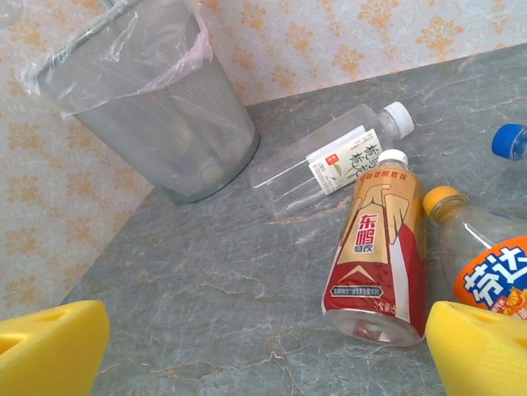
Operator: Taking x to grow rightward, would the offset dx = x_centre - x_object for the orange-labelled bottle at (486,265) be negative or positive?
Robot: Negative.
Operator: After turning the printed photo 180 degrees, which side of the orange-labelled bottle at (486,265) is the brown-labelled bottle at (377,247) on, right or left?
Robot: Right.
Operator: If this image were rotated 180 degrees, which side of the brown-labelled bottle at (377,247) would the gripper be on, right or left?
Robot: Right.
